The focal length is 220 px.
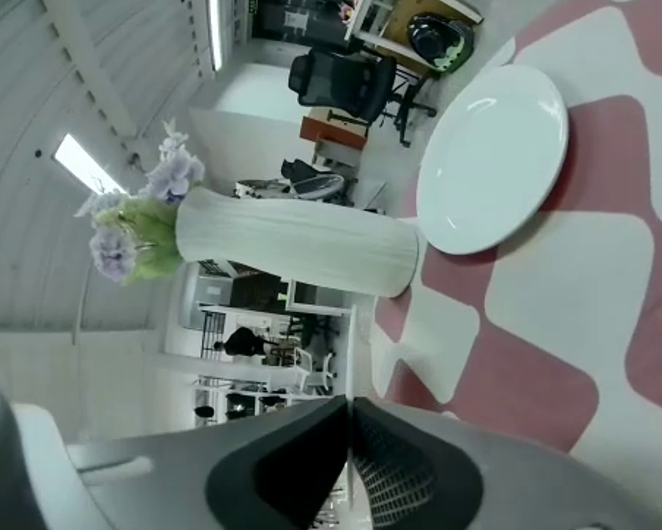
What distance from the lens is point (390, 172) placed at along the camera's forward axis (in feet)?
6.698

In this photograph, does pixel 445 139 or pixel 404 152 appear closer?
pixel 445 139

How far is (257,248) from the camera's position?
20.8 centimetres

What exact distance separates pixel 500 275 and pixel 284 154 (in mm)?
4170

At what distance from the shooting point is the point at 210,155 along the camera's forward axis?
3827 millimetres

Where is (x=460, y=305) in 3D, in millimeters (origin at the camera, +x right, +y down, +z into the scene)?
(94, 28, 143)

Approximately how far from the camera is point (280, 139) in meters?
3.421

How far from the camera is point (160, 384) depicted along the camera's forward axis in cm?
276.3

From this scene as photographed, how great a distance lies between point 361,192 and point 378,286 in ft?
9.506

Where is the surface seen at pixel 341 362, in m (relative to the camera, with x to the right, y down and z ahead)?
(0.121, 1.184, 2.533)

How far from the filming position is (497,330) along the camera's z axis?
0.108 metres

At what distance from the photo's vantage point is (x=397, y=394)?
0.646 feet

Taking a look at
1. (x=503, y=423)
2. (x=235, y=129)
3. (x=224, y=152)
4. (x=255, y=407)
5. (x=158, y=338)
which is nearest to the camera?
(x=503, y=423)

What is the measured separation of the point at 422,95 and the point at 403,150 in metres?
0.493

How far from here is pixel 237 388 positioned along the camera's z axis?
255.9 cm

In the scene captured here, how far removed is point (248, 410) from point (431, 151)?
10.424ft

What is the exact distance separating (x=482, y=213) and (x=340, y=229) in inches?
4.69

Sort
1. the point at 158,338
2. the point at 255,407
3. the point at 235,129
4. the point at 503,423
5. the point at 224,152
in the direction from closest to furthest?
1. the point at 503,423
2. the point at 255,407
3. the point at 158,338
4. the point at 235,129
5. the point at 224,152

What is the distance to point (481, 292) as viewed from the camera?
0.415 feet

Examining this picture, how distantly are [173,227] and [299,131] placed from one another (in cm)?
369.9

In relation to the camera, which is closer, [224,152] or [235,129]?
[235,129]

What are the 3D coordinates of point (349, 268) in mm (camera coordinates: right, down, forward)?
(18, 3, 215)

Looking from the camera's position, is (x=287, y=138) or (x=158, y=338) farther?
(x=287, y=138)
